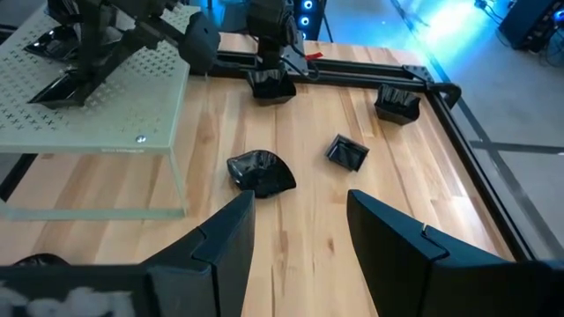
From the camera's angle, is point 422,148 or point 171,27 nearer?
point 171,27

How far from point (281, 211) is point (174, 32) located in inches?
10.70

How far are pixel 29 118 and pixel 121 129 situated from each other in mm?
92

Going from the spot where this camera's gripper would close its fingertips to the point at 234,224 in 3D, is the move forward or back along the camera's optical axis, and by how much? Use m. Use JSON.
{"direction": "back", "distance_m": 0.034}

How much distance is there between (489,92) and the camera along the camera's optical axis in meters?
2.281

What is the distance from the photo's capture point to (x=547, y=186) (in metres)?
1.692

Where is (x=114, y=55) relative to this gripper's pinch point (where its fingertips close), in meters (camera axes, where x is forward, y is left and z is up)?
(0.176, 0.178, 0.120)

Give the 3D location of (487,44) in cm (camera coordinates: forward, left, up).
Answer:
(285.2, -209.3, 113.0)

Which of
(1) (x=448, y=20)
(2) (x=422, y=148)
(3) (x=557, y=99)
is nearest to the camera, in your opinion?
(2) (x=422, y=148)

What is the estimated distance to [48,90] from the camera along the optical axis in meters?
0.300

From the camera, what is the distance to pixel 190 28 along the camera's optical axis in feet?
0.939

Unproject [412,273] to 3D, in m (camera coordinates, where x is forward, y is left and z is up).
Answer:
(0.065, -0.030, -0.027)

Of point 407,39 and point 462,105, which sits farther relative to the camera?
point 407,39

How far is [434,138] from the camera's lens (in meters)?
0.567

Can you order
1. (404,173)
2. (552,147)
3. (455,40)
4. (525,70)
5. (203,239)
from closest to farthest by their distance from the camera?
(203,239) < (404,173) < (552,147) < (525,70) < (455,40)

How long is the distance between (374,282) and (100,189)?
1.436 feet

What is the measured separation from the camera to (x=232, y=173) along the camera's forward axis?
0.430 metres

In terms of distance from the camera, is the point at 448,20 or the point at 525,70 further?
the point at 448,20

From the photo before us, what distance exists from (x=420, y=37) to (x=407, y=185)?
2.834m

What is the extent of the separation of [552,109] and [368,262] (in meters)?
3.034

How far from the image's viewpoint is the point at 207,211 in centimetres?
41.2

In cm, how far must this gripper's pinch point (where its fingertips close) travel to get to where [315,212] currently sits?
33.1

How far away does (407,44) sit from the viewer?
2.638m

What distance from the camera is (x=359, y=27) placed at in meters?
2.753

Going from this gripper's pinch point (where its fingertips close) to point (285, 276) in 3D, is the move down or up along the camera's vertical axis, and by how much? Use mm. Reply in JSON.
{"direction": "down", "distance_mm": 136}

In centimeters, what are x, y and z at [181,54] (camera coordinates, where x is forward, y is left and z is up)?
(28.7, 9.9, 10.3)

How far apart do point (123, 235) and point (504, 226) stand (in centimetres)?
56.1
